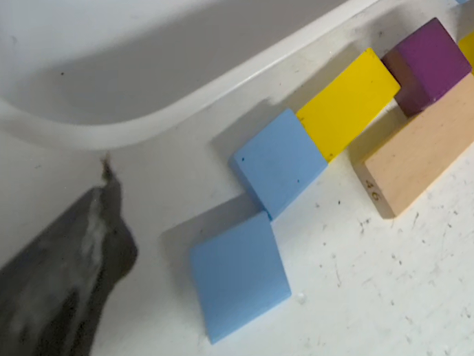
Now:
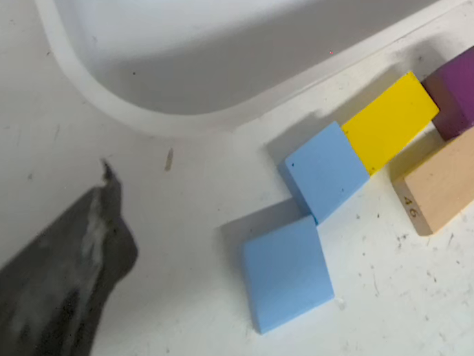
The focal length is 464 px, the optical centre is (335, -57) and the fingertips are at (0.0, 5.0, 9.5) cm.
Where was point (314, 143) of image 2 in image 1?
[266, 134]
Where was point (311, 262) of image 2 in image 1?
[266, 260]
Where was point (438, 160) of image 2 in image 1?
[401, 140]
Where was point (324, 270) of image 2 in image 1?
[280, 267]
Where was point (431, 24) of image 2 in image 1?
out of view
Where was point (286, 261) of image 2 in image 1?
[238, 262]
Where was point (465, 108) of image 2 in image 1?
[427, 83]
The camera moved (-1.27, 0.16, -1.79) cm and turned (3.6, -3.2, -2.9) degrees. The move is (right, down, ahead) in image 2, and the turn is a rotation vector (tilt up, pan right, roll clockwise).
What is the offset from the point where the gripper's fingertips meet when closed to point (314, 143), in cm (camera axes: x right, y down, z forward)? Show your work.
In image 1: (266, 134)
Lens distortion: small
Without the rotation = (266, 134) rotated by (-3.6, 3.2, 2.9) degrees = (280, 164)
Disparity in x = 280 − 314 = -34 px
Pixels from centre = 280 − 335 = -55 px
Depth = (focal length × move right − pixels from centre × move ahead) ÷ disparity = (464 × (-1.27) − (-55) × (-1.79)) ÷ (-34) = (-589.28 − 98.45) ÷ (-34) = -687.73 ÷ (-34) = 20.2 cm
Right of the camera ≈ -0.9 cm
Down from the camera ≈ 8.1 cm
Offset = (right, down, depth) − fingertips = (-0.9, 8.1, 20.2) − (0.0, 5.0, 9.5) = (-0.9, 3.1, 10.7) cm
If I closed now, would that point be between the fingertips? no
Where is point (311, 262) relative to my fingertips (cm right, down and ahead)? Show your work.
In image 1: (266, 260)
Lens distortion: small
Without the rotation = (266, 260) rotated by (-3.6, 3.2, 2.9) degrees = (272, 298)
Disparity in x = 272 − 311 = -39 px
Pixels from centre = 272 − 335 = -63 px
Depth = (focal length × move right − pixels from centre × move ahead) ÷ disparity = (464 × (-1.27) − (-63) × (-1.79)) ÷ (-39) = (-589.28 − 112.77) ÷ (-39) = -702.05 ÷ (-39) = 18.0 cm
Right of the camera ≈ -0.9 cm
Down from the camera ≈ 11.6 cm
Offset = (right, down, depth) − fingertips = (-0.9, 11.6, 18.0) − (0.0, 5.0, 9.5) = (-0.9, 6.6, 8.5) cm
If I closed now, would that point be between the fingertips? no
